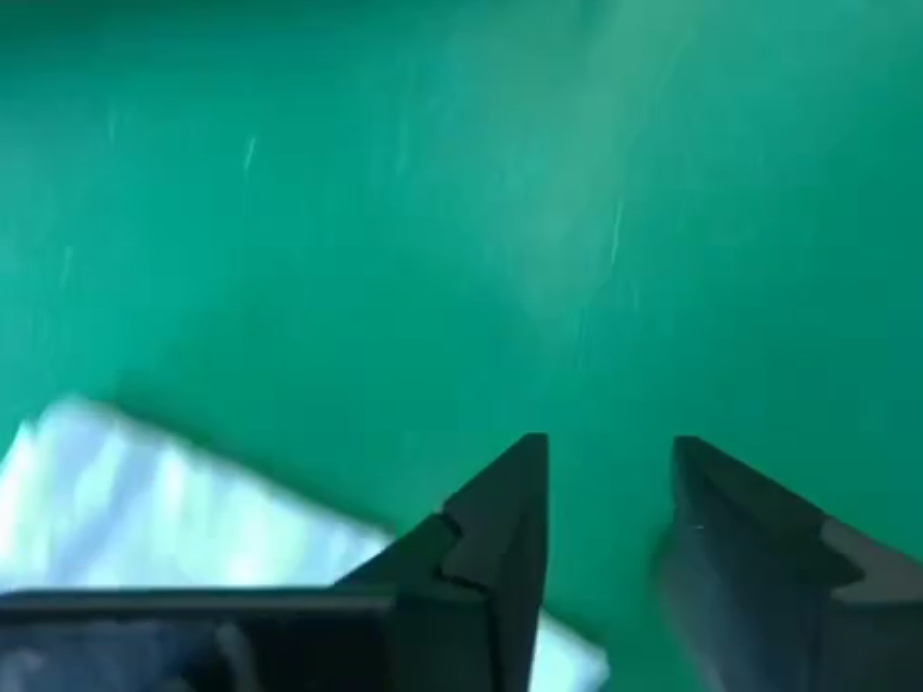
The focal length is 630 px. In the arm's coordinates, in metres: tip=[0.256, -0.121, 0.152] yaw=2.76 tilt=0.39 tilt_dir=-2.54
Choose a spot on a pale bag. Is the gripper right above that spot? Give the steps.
Pale bag: at (118, 518)
Spot straight below the gripper: (488, 385)
Error right in the image ≈ -0.156 m
Error up in the image ≈ -0.052 m
Image right, in the arm's axes = (cos(yaw), sin(yaw)) = (cos(2.76), sin(2.76)) = (-0.928, 0.372)
Image up, in the arm's axes = (-sin(yaw), cos(yaw)) = (-0.372, -0.928)
Move = error right × image right + error up × image up = -0.156 × (-0.928, 0.372) + (-0.052) × (-0.372, -0.928) = (0.164, -0.010) m
New position = tip + move = (0.256, -0.121) + (0.164, -0.010) = (0.420, -0.131) m
Length of the move = √(0.164² + (-0.010)²) = 0.164 m
Lined up (within 0.02 m)? 0.164 ≥ 0.02, so no
